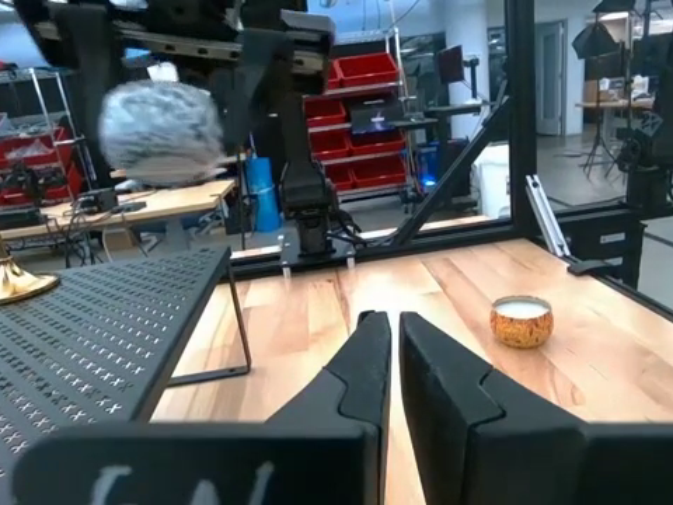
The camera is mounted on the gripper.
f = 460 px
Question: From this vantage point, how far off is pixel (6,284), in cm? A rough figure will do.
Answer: Roughly 39cm

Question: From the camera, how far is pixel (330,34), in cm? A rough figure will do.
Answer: Roughly 28cm

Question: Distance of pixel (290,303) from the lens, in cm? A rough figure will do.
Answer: Roughly 64cm

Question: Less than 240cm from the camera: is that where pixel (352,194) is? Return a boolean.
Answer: False

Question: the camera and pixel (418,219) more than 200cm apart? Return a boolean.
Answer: False

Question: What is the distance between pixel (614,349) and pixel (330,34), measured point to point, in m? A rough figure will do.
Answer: Roughly 0.38m

